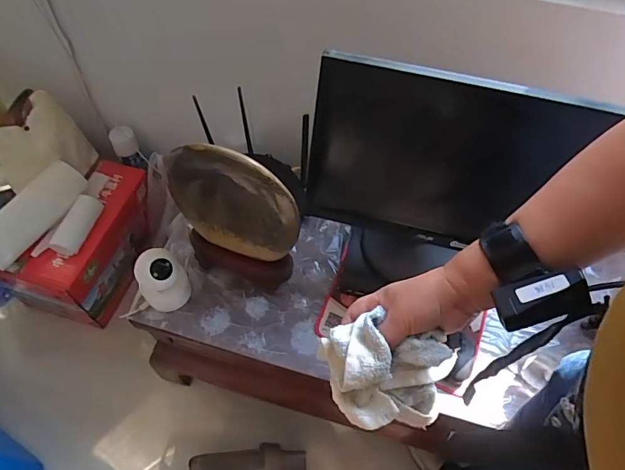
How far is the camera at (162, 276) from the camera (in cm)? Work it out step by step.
Edge pixels: (141, 253), (182, 307)
True size ≈ 12.1 cm
Size in pixels = √((182 - 141)² + (307 - 253)²) = 68 px
Focal length ≈ 430 px
Distance from the camera = focal length × true size / size in pixels = 430 × 12.1 / 68 = 76.5 cm
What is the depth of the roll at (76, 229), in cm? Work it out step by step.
Edge pixels: (94, 197), (58, 254)
True size ≈ 16.5 cm
Size in pixels = √((94 - 58)² + (254 - 197)²) = 67 px
Distance from the camera = focal length × true size / size in pixels = 430 × 16.5 / 67 = 105.9 cm
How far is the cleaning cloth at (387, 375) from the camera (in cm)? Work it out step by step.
Edge pixels: (318, 353), (457, 353)
True size ≈ 13.8 cm
Size in pixels = 457 - 318 = 139 px
Distance from the camera = focal length × true size / size in pixels = 430 × 13.8 / 139 = 42.7 cm
